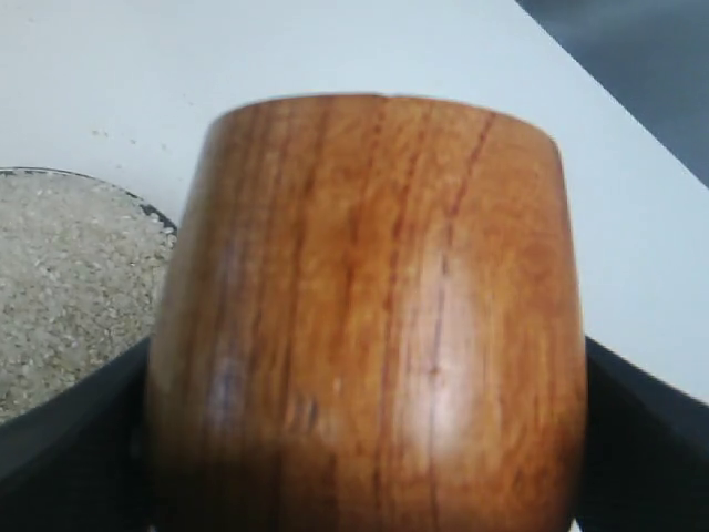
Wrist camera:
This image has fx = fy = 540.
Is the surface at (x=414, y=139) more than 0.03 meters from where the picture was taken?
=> yes
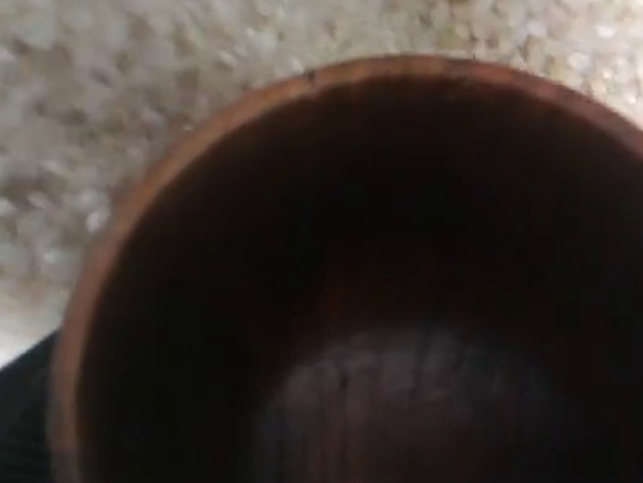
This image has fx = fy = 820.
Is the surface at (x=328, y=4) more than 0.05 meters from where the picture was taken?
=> yes
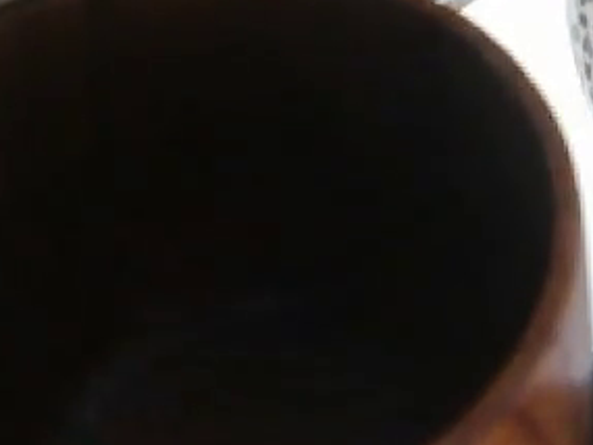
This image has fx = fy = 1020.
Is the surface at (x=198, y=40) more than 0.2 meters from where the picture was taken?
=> no
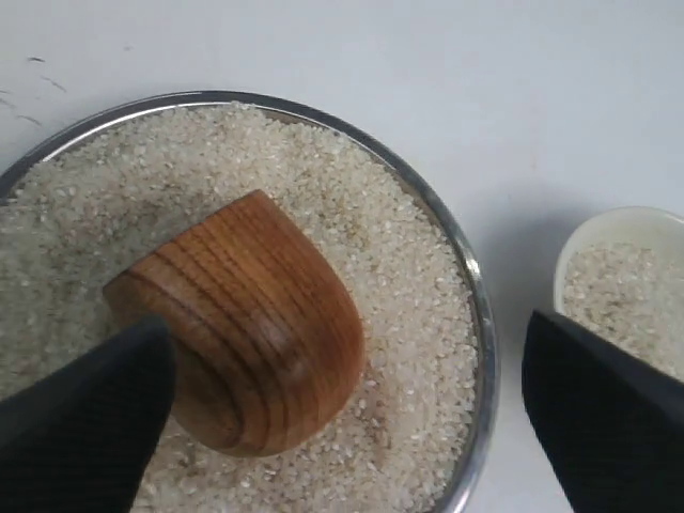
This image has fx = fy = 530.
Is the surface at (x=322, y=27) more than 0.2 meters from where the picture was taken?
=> yes
